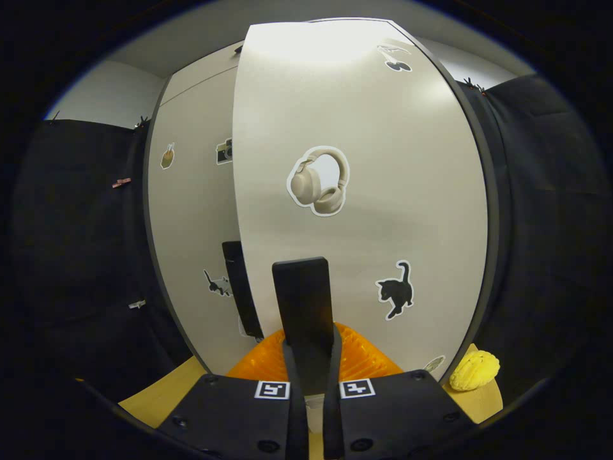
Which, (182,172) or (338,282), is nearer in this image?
(338,282)

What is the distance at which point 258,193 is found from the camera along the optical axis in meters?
0.120

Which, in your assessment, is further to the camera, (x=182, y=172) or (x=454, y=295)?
(x=182, y=172)

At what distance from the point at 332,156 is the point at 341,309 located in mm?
116

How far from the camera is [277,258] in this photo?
0.409 ft

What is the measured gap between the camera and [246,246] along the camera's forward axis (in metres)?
0.122

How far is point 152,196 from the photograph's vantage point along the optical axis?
0.910 ft

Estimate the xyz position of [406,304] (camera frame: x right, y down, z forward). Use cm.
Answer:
(7.6, 6.4, 13.4)

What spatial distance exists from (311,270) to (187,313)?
0.323 meters

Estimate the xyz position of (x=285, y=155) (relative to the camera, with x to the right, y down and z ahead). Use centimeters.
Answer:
(-1.3, -5.2, 11.9)

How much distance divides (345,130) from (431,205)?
81mm

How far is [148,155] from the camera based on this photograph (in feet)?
0.886

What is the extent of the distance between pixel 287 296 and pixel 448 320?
15.8cm

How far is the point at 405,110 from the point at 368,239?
0.109 metres

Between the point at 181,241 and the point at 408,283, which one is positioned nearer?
the point at 408,283

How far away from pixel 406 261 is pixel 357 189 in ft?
0.215

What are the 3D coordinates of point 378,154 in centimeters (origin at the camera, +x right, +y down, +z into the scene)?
(4.5, -5.5, 11.7)

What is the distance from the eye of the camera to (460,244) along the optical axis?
5.03 inches

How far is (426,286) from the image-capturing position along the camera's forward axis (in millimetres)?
133

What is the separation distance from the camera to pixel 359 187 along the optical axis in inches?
4.75

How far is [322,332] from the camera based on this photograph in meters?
0.100
